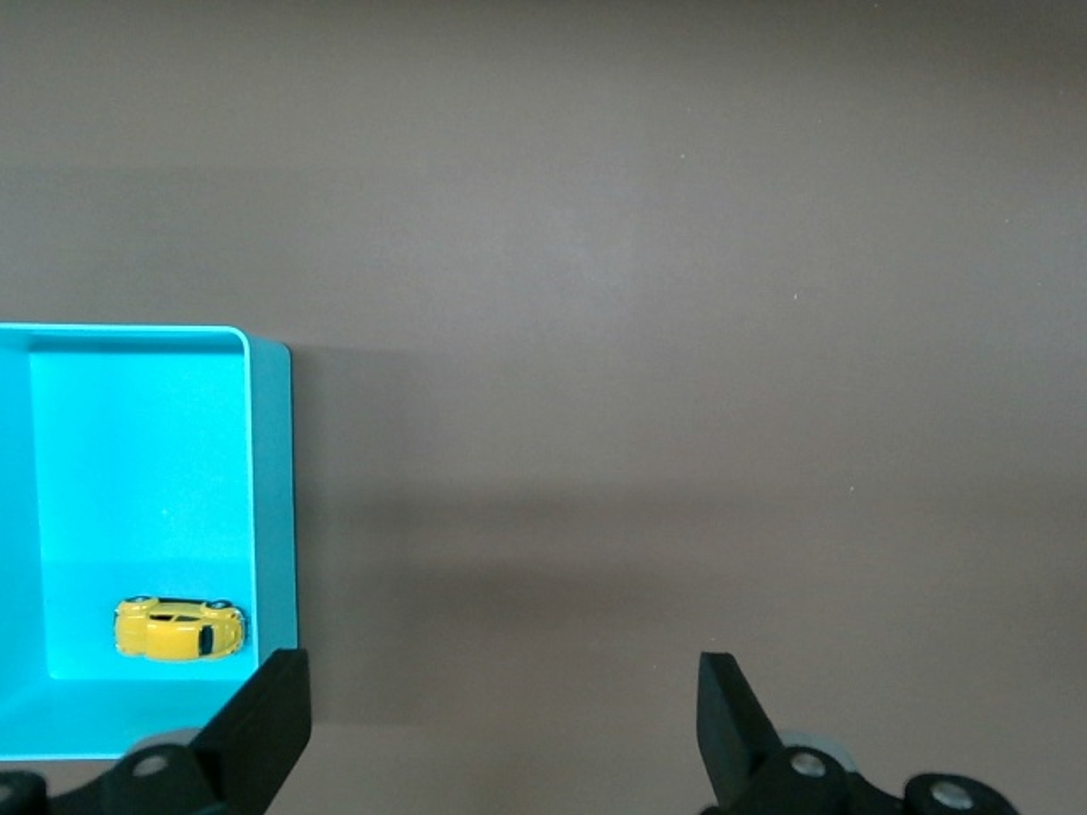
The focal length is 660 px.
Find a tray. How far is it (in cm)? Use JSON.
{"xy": [272, 493], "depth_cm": 51.3}
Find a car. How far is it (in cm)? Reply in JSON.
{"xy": [179, 629], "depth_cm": 53.9}
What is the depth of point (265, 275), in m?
0.555
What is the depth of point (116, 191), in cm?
54.6
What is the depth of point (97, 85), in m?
0.539
